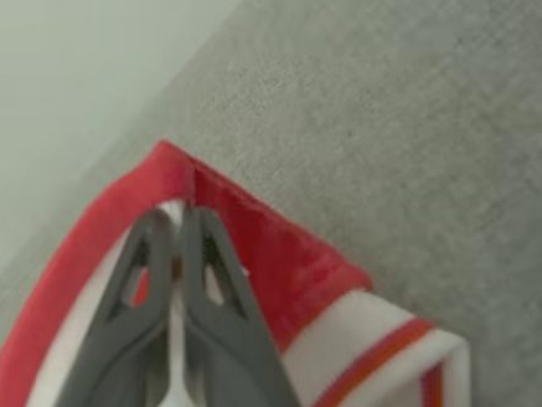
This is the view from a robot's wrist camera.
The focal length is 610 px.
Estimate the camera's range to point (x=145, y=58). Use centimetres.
38.8 centimetres

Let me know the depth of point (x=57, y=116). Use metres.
0.401 metres

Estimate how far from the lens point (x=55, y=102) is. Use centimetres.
39.2 centimetres

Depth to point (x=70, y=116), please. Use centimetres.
40.3 centimetres

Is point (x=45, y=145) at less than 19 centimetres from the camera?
no

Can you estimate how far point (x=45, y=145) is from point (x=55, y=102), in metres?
0.039 metres

